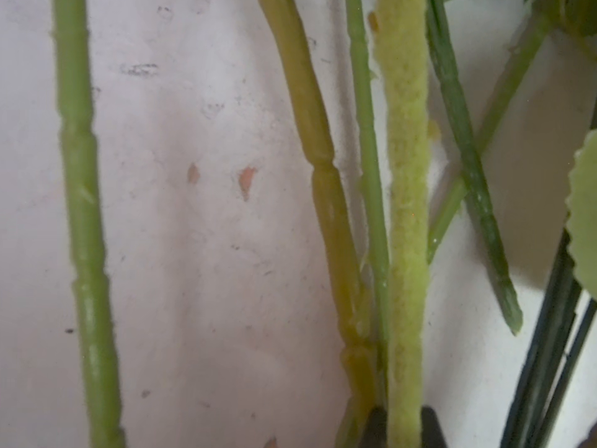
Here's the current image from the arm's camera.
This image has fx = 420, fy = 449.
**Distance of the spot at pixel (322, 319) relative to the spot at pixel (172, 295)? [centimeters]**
3.6 centimeters.

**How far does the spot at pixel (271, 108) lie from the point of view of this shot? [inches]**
4.5 inches.

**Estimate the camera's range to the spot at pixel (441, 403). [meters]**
0.113 meters.

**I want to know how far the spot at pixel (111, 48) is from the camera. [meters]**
0.111 meters.

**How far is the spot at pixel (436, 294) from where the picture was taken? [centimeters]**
11.6 centimeters.

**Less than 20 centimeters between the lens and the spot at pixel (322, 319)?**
Yes.

